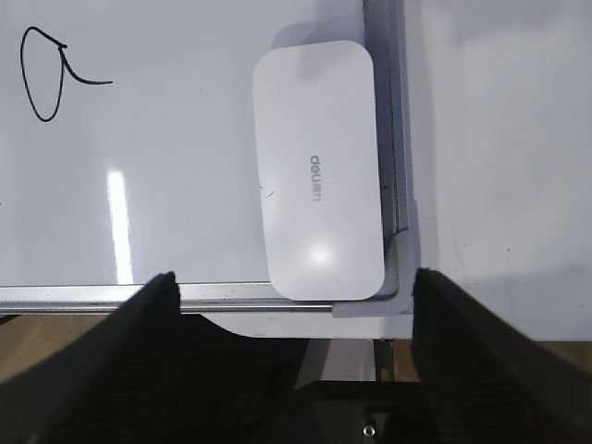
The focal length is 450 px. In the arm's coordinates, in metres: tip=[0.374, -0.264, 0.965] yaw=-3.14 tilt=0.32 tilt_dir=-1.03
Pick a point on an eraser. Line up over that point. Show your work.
Eraser: pixel (318, 167)
Spot straight below the gripper: (324, 223)
Offset right in the picture: about -0.004 m
Offset up in the picture: about 0.028 m
Picture right, in the arm's axes = (cos(yaw), sin(yaw)) = (cos(-3.14), sin(-3.14)) = (-1.000, -0.002)
Picture up, in the arm's axes = (-sin(yaw), cos(yaw)) = (0.002, -1.000)
Move = offset right * picture right + offset up * picture up = -0.004 * (-1.000, -0.002) + 0.028 * (0.002, -1.000) = (0.004, -0.028) m
Goal = tip + move = (0.374, -0.264) + (0.004, -0.028) = (0.378, -0.292) m
Distance to move = sqrt(0.004^2 + (-0.028)^2) = 0.028 m
Lined up before moving (within 0.02 m)? 0.028 >= 0.02, so no
